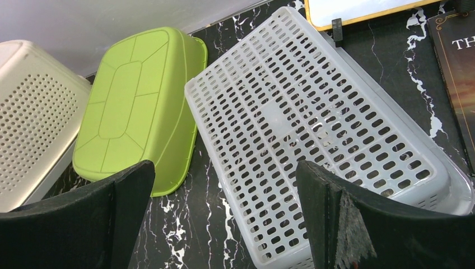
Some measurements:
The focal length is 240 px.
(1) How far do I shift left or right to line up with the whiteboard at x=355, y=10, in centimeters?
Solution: 18 to the right
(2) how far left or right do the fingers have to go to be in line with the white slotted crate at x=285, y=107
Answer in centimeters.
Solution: 7 to the right
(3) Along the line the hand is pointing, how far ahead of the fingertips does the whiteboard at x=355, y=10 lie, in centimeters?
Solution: 27
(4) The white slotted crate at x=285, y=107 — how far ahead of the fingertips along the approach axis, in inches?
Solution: 5
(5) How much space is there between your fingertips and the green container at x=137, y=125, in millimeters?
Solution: 326
